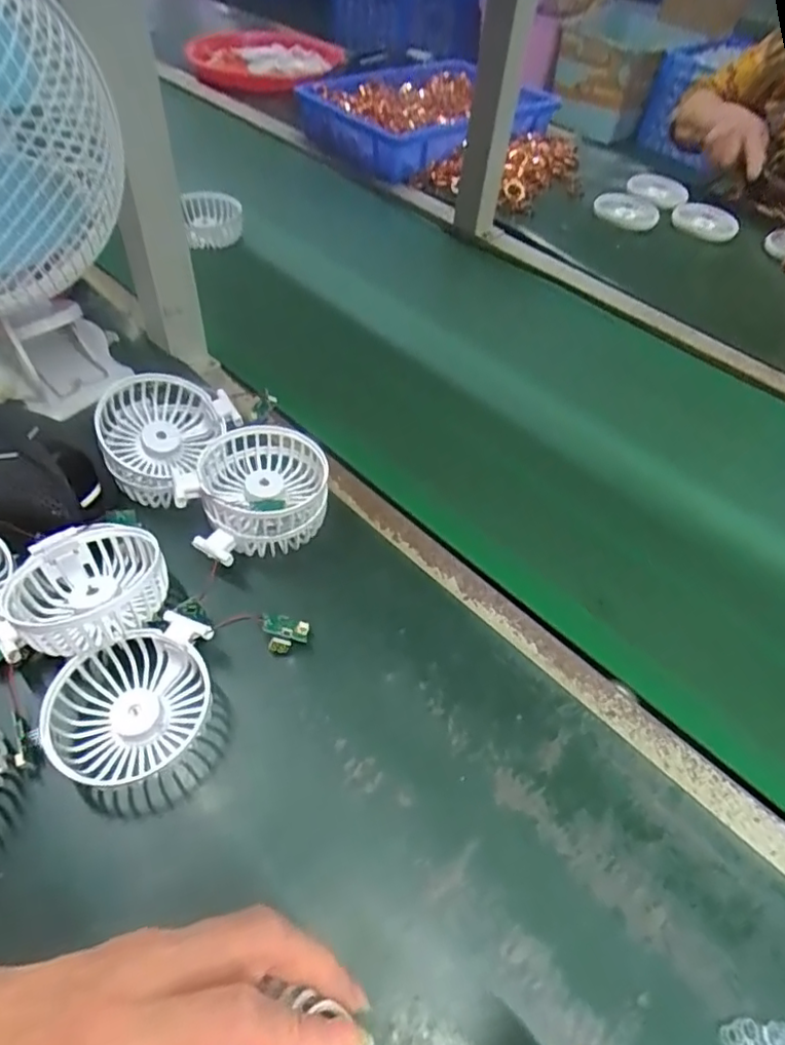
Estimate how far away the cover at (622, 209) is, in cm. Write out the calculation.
Opposite edges: (595, 198), (657, 223)
True span ≈ 9.3 cm
Span in pixels = √((657 − 595)² + (223 − 198)²) = 67 px
Focal length ≈ 600 px
Depth = focal length × true span / span in pixels = 600 × 9.3 / 67 = 83.3 cm
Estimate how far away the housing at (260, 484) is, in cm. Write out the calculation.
Opposite edges: (173, 489), (328, 489)
True span ≈ 11.3 cm
Span in pixels = 328 − 173 = 155 px
Depth = focal length × true span / span in pixels = 600 × 11.3 / 155 = 43.7 cm
